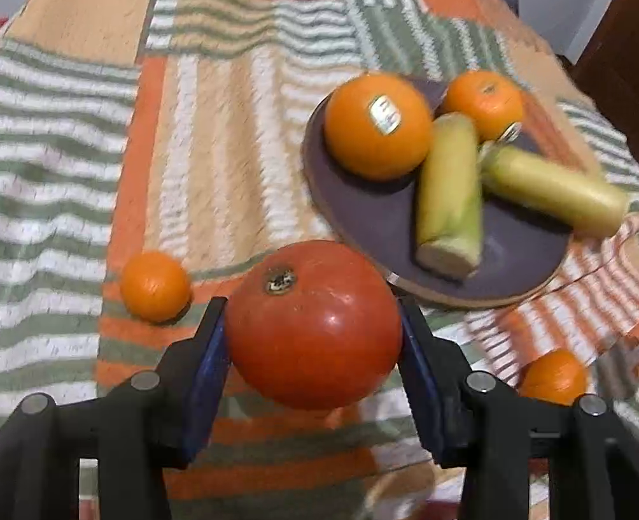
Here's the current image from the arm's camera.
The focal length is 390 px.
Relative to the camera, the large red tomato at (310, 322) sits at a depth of 9 centimetres.
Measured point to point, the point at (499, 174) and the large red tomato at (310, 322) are 20 centimetres apart.
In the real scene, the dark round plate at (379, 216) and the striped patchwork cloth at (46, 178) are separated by 21 centimetres, point to point.
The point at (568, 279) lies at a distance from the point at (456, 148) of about 12 centimetres.
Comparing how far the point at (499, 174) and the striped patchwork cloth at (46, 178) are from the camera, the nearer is the striped patchwork cloth at (46, 178).
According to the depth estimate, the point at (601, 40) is 146 centimetres from the camera.
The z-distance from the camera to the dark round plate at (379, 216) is 23 centimetres.
